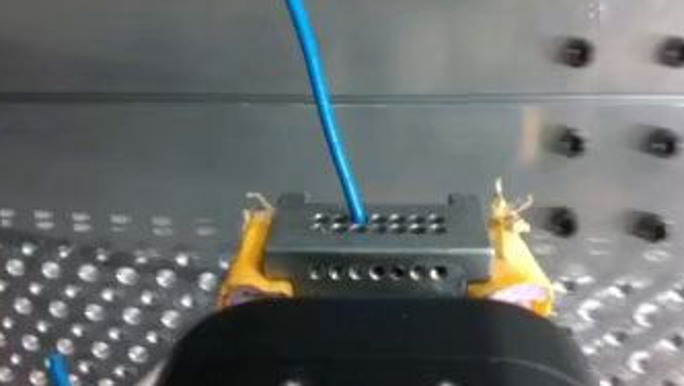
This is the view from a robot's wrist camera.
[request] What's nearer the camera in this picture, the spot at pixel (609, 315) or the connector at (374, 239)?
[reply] The connector at (374, 239).
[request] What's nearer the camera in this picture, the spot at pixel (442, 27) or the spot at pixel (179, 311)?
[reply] The spot at pixel (442, 27).
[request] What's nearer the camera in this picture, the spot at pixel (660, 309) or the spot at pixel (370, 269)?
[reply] The spot at pixel (370, 269).
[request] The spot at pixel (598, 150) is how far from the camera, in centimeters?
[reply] 21.4 cm.
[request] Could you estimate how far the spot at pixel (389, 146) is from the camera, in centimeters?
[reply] 23.5 cm.
